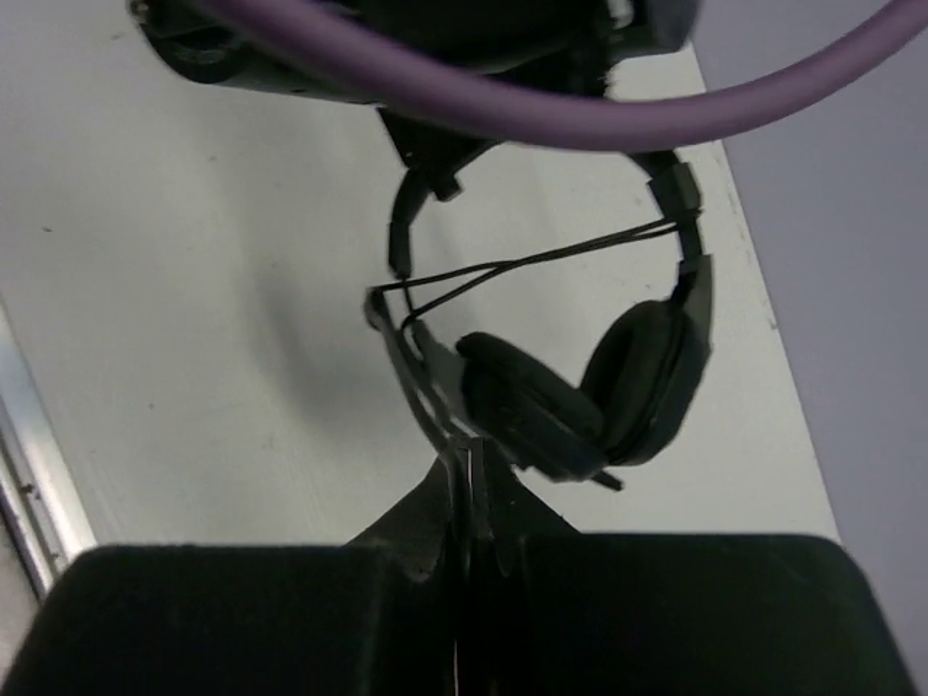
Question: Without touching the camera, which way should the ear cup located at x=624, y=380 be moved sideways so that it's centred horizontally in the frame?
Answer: left

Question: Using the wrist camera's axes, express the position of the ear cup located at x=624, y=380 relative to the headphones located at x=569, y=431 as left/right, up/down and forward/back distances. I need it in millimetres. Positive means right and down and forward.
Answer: (+29, -23, +14)

